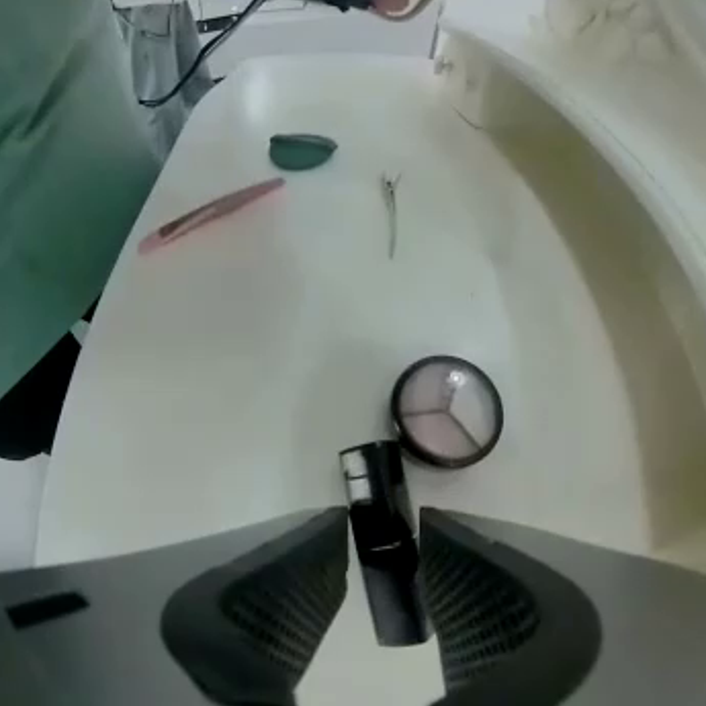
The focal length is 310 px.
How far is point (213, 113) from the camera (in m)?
0.26
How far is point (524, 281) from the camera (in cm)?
17.5
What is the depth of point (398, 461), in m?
0.11
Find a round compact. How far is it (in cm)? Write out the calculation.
Location: (447, 410)
Endpoints: (391, 413), (502, 413)
Size in pixels = 502 - 391 = 111 px
True size: about 4.9 cm
Distance = focal length * true size / size in pixels = 310 * 4.9 / 111 = 13.7 cm
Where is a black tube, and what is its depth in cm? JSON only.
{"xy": [381, 549], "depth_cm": 10.3}
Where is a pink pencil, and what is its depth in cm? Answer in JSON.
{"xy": [211, 213], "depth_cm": 18.6}
